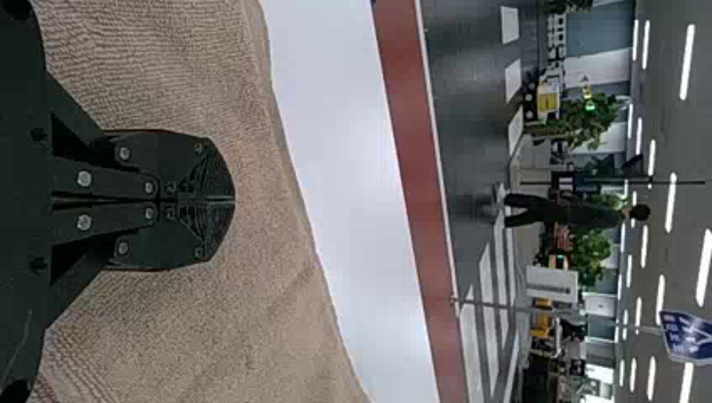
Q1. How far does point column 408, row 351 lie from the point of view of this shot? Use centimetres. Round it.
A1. Roughly 48 cm.

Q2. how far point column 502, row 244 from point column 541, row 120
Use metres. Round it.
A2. Roughly 3.79 m.

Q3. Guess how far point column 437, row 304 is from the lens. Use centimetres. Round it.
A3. Roughly 315 cm.

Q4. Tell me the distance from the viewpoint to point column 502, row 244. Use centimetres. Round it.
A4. Roughly 552 cm.

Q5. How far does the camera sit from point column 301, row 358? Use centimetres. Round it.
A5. Roughly 29 cm.

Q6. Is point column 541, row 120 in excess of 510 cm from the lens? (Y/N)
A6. Y.

